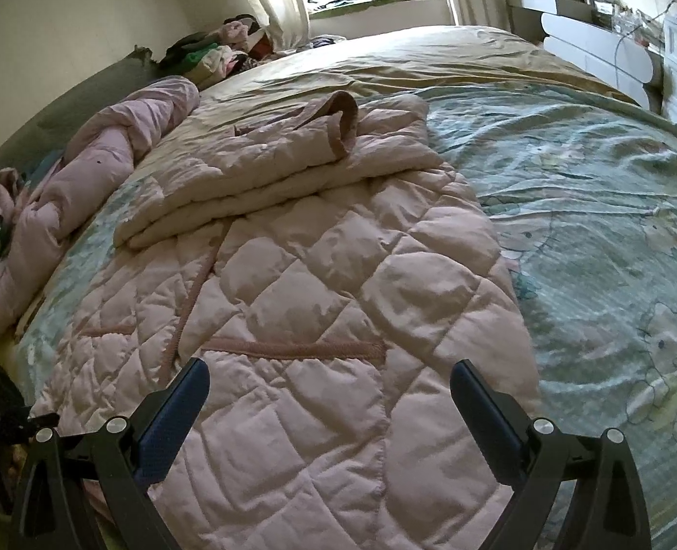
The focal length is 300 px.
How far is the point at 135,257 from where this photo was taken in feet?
1.189

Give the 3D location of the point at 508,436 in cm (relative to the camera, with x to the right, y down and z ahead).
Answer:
(4.7, 4.4, 6.3)

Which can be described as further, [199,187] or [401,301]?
[199,187]

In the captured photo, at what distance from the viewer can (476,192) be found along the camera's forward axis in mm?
279

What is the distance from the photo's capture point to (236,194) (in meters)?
0.330

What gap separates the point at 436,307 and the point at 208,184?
0.293 m

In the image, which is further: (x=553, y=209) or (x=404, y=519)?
(x=553, y=209)

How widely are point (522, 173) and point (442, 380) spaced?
0.256 metres

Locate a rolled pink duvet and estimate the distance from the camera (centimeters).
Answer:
(104,155), 72.1 centimeters

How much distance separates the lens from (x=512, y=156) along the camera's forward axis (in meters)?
0.295

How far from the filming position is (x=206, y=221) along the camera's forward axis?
34.4 cm

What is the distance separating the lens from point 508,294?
6.68 inches

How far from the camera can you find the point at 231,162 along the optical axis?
0.327 m

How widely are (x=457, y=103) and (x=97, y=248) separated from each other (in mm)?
825

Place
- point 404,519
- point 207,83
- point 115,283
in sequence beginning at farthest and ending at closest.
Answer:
point 207,83 > point 115,283 > point 404,519

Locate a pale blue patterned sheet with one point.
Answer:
[600,233]

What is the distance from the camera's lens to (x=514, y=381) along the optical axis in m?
0.136

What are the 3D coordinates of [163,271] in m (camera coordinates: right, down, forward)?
(-0.203, -0.005, 0.304)

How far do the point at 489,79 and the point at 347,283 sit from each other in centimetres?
54.9
